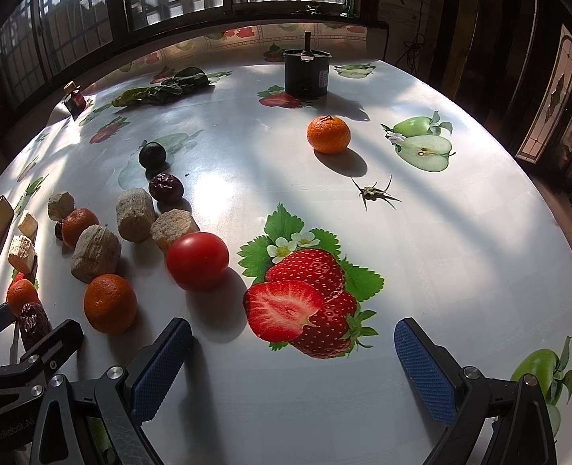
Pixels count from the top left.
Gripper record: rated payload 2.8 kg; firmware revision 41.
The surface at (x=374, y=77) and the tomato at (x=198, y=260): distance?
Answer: 371 millimeters.
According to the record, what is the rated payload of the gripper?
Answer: 2.8 kg
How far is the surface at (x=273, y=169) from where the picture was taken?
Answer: 174 millimeters.
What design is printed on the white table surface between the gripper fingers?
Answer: The design shows strawberries with green leaves and small white flowers.
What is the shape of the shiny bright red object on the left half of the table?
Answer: The shiny bright red object is round, like a ball.
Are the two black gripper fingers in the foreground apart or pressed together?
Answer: Apart
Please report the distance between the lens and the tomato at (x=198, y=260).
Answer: 102 millimeters.
